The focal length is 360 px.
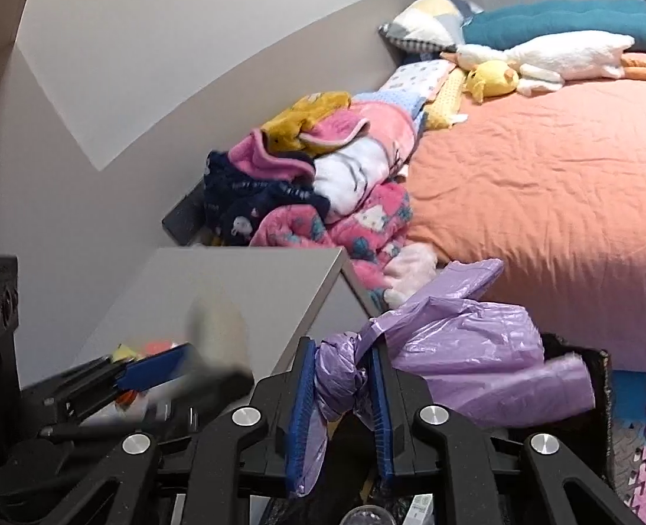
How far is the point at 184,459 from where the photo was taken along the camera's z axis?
67 mm

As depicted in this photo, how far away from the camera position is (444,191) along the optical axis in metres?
0.88

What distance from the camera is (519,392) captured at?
100 millimetres

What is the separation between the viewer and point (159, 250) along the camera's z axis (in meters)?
0.74

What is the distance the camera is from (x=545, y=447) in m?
0.06

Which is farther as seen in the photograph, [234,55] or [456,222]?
[234,55]

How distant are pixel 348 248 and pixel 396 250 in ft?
0.38

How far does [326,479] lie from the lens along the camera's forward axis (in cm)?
40.2

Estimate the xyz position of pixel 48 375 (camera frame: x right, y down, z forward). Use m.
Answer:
(-0.549, 0.225, 0.541)

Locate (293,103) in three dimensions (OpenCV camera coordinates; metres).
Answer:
(-0.097, -0.500, 1.061)

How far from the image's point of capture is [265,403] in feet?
0.28

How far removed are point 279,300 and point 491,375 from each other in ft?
1.12

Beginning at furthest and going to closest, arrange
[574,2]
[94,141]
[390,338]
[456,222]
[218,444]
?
[574,2]
[456,222]
[94,141]
[390,338]
[218,444]

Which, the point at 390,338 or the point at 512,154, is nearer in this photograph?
the point at 390,338

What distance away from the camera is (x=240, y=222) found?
0.71 meters

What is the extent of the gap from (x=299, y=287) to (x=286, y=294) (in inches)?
0.74

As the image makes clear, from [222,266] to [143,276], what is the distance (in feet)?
0.82

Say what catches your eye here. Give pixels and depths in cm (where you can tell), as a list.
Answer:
- bin (575, 427)
- purple plastic bag (469, 350): 11.2 cm
